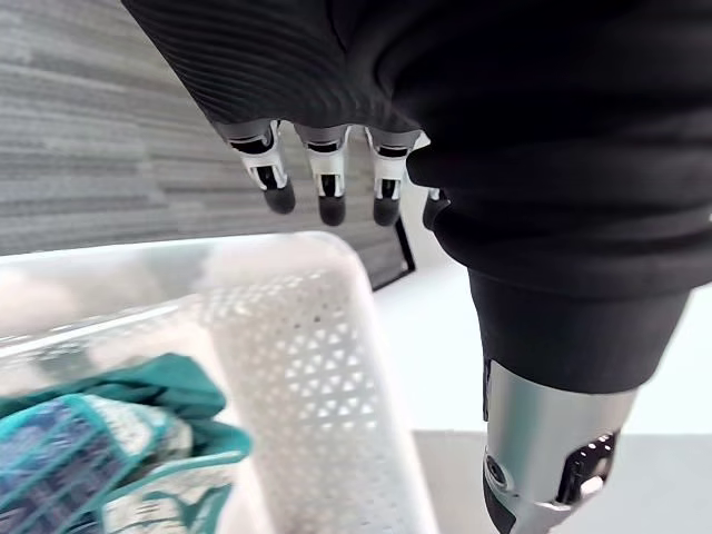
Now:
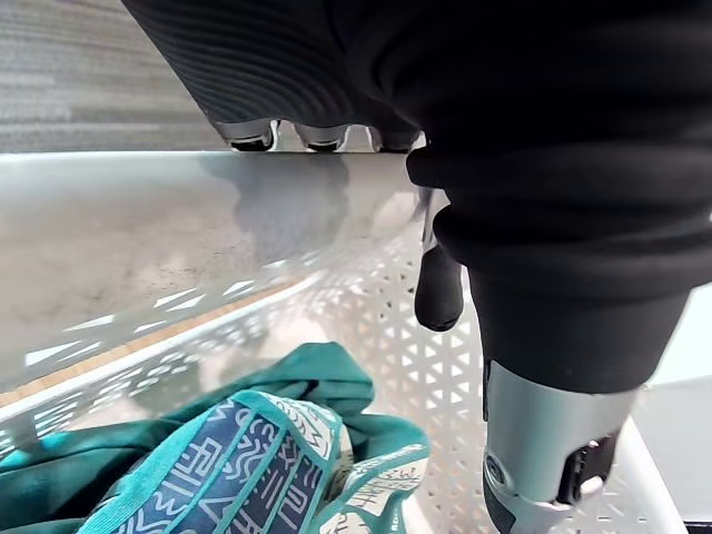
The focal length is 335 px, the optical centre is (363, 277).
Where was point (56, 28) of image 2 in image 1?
out of view
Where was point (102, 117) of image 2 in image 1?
[64, 67]
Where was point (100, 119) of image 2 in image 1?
[61, 69]
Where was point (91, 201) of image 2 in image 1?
out of view
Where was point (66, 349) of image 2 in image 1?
out of view
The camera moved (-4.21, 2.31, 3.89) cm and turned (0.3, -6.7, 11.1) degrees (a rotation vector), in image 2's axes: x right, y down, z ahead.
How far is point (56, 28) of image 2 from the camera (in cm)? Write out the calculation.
In image 1: out of view, so can't triangulate
Depth ≈ 59.0 cm
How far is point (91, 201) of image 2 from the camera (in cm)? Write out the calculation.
In image 1: out of view, so can't triangulate
Depth ≈ 5.4 cm
